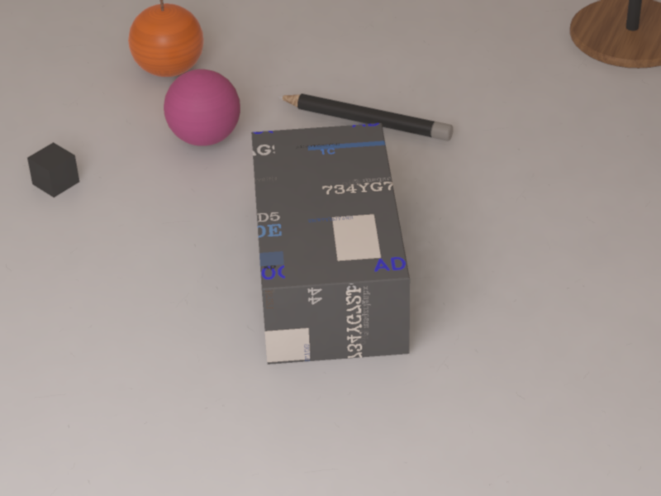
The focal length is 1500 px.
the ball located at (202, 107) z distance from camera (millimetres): 1103
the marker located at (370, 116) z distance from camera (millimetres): 1150
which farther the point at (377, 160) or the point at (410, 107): point at (410, 107)
